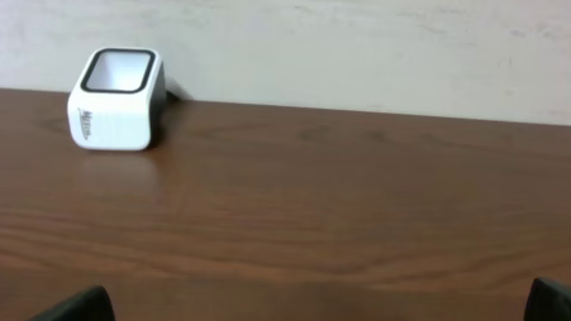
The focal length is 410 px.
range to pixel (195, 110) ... 0.586 m
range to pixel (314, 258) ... 0.336 m
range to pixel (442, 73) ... 0.566 m
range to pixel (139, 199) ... 0.405 m
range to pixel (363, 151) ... 0.497 m
